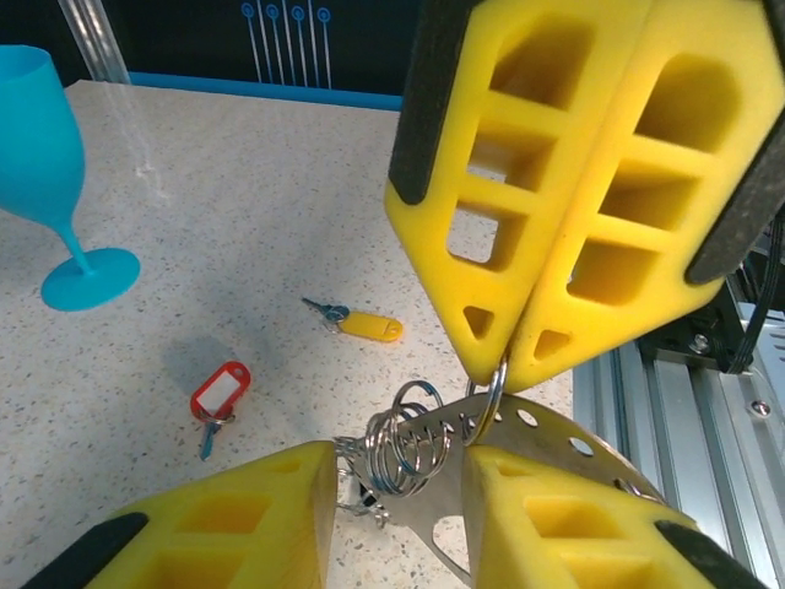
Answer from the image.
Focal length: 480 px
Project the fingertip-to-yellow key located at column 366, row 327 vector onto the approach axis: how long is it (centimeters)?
23.0cm

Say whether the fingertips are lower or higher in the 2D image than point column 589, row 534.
higher

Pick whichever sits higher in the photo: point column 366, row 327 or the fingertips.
point column 366, row 327

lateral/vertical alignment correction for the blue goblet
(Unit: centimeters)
22.2cm to the left, then 1.2cm up

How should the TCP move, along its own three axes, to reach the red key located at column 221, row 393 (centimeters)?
11.1cm to the left, then 11.8cm down, then 16.8cm forward

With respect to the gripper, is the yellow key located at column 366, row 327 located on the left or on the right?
left

